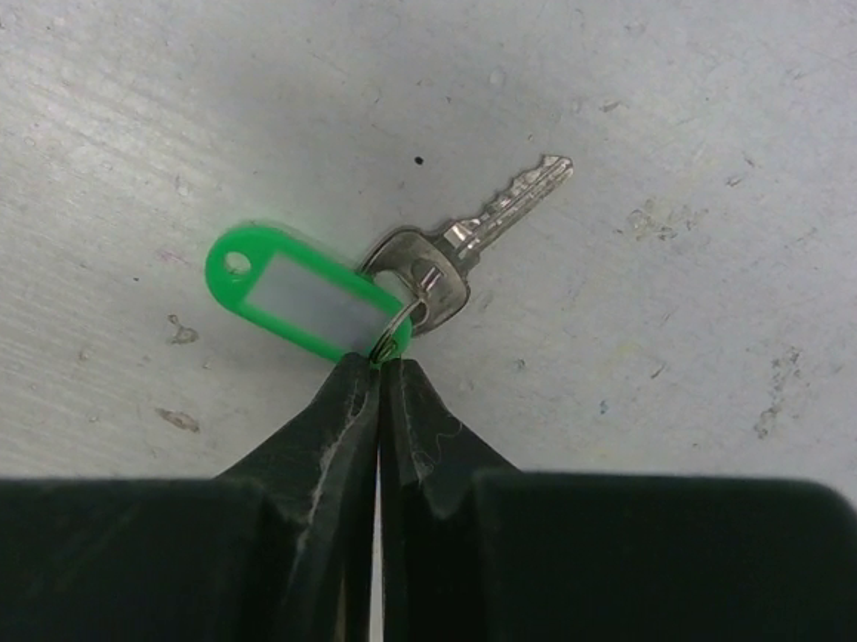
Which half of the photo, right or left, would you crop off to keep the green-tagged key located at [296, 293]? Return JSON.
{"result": "right"}

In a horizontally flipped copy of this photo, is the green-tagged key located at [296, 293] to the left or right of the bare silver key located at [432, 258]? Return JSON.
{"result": "right"}

